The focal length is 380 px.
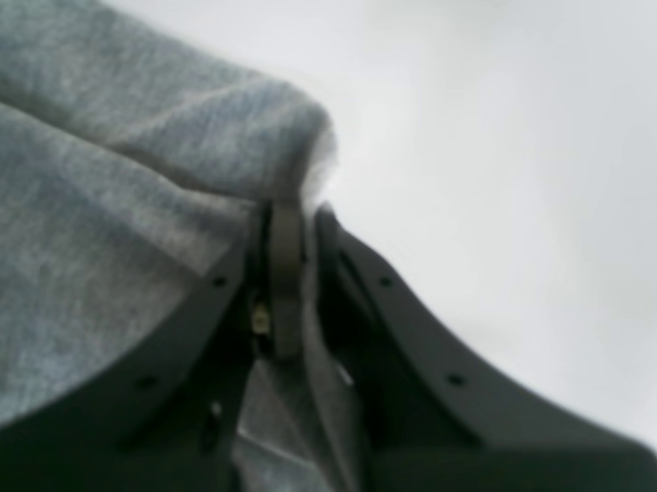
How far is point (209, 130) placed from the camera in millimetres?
119

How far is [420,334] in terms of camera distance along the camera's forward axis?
0.069 meters

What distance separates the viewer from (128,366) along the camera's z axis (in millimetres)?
59

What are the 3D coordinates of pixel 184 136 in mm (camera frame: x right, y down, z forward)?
(-47, -36, 119)

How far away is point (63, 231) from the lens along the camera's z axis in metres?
0.115

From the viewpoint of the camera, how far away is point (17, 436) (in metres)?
0.045

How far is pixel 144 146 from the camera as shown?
11.8 cm

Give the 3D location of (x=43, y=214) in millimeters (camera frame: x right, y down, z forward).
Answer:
(-92, -10, 115)

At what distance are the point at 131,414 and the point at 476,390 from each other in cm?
5.0

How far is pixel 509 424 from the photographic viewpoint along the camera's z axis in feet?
0.168

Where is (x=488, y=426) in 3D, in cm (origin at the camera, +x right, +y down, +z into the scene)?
(2.1, 2.4, 5.1)

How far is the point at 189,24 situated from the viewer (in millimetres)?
146

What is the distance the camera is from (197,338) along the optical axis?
66mm
